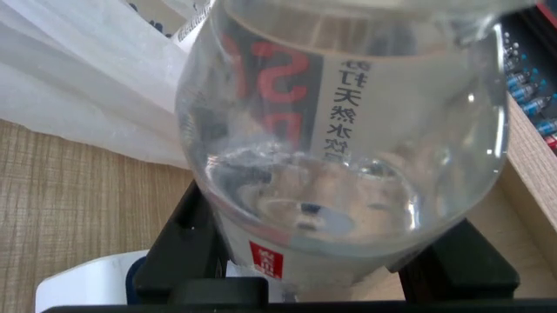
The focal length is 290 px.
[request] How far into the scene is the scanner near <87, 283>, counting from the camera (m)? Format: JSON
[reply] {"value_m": 0.126}
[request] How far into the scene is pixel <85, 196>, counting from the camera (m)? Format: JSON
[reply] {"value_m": 0.180}
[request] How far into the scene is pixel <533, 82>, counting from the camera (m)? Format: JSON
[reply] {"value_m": 1.544}
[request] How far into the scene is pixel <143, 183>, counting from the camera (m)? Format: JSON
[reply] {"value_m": 0.219}
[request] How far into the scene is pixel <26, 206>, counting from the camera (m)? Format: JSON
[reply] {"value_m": 0.153}
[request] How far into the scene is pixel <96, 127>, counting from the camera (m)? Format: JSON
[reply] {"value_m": 0.192}
